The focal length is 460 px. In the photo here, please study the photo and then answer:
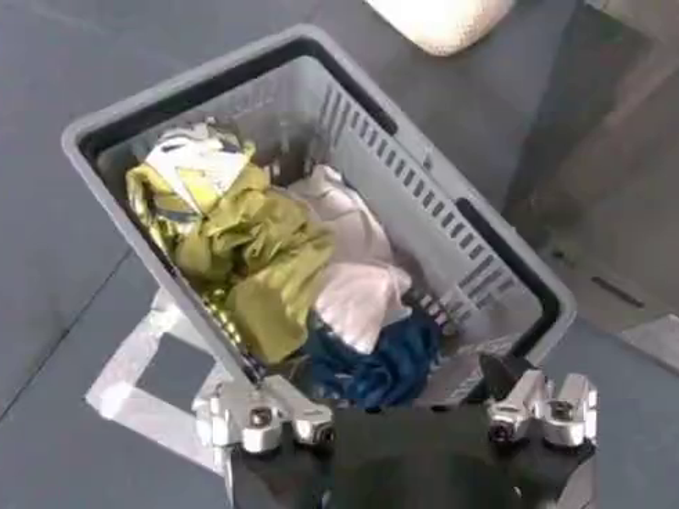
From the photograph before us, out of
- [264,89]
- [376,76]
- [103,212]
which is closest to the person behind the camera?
[264,89]

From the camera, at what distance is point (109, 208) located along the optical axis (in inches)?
16.72

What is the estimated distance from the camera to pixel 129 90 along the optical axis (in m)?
0.75

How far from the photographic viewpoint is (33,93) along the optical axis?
0.72 metres

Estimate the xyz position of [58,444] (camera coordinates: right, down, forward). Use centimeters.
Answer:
(-31.5, 21.5, 53.9)

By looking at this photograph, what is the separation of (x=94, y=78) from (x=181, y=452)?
58.1 cm

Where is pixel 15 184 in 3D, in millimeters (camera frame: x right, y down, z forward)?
(-439, -95, 663)

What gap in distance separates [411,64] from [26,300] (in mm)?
715

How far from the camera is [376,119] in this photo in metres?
0.52

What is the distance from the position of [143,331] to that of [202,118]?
0.28 meters

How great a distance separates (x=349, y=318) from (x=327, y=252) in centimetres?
8.0

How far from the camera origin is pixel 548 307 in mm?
441

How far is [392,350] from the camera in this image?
53.9 cm

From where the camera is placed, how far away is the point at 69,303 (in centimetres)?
60.4

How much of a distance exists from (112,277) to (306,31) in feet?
1.30

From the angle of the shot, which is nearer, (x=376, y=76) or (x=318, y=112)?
(x=318, y=112)

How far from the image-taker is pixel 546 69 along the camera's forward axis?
90.2 cm

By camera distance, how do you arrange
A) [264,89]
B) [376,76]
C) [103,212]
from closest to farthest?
1. [264,89]
2. [103,212]
3. [376,76]

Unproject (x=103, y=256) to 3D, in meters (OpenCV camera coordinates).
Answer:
(-0.311, 0.003, 0.634)

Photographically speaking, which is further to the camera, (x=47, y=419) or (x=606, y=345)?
(x=606, y=345)

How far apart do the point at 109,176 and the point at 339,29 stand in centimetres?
57.3

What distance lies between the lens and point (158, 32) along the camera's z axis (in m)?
0.80
